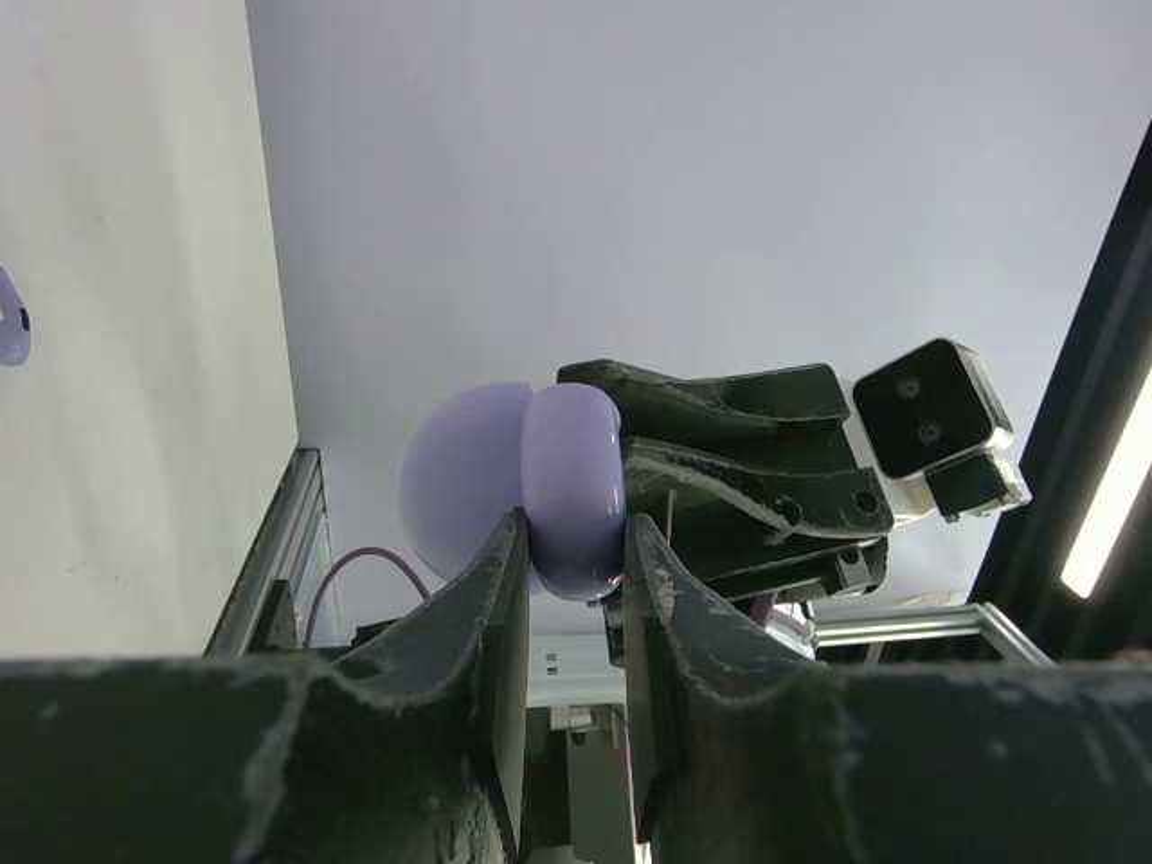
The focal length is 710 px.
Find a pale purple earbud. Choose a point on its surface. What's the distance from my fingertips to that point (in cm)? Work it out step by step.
Where the fingertips would meet: at (576, 521), depth ~ 14.9 cm
Pale purple earbud: at (13, 315), depth ~ 22.6 cm
Ahead = object depth - fingertip depth = 22.6 - 14.9 = 7.7 cm
Right of the fingertips ~ -18.5 cm
Down from the fingertips ~ -5.7 cm
Straight-line distance = sqrt(ahead**2 + right**2 + down**2) = sqrt(7.7**2 + (-18.5)**2 + (-5.7)**2) = 20.8 cm
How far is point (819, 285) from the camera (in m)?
0.787
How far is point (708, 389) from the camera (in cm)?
20.3
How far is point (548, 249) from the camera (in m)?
0.714
